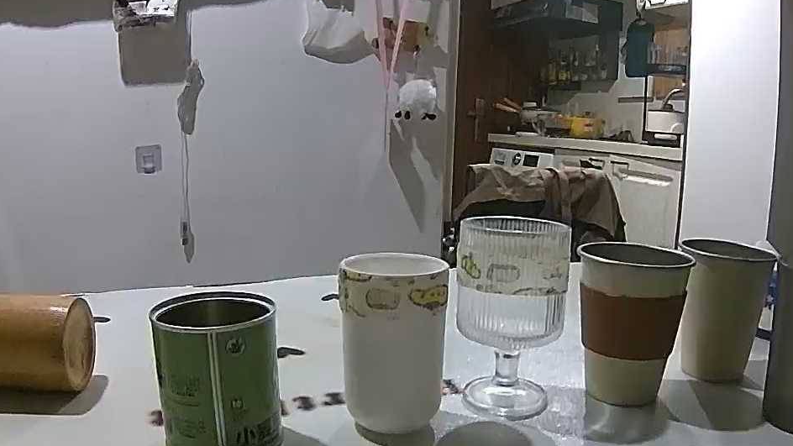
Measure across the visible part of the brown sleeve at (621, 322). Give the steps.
Real size ≈ 6.3 cm
Opposite edges: (581, 319), (676, 328)
Size in the image = √((676 − 581)² + (328 − 319)²) = 95 px
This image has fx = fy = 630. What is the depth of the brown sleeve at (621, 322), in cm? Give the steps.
Distance = focal length × real size ÷ size in the image = 630 × 6.3 ÷ 95 = 41.8 cm
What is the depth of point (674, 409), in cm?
40.9
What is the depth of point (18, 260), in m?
1.033
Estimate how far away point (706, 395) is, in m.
0.436
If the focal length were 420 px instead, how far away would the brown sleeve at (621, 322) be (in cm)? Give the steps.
Distance = focal length × real size ÷ size in the image = 420 × 6.3 ÷ 95 = 27.9 cm
